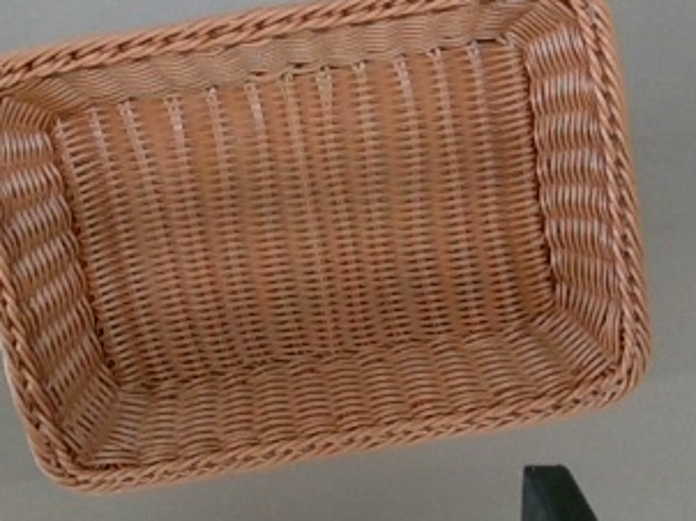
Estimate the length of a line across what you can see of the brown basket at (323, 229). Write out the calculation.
Real span ≈ 22.8 cm
Edges: (270, 7), (342, 451)
Apparent span = sqrt((342 - 270)^2 + (451 - 7)^2) = 450 px
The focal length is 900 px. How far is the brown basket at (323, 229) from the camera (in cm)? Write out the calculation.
Depth = focal length * real span / apparent span = 900 * 22.8 / 450 = 45.6 cm
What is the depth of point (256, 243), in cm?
49.6
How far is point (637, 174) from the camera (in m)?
0.502
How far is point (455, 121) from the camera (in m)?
0.487
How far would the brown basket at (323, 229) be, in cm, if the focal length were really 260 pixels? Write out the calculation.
Depth = focal length * real span / apparent span = 260 * 22.8 / 450 = 13.2 cm
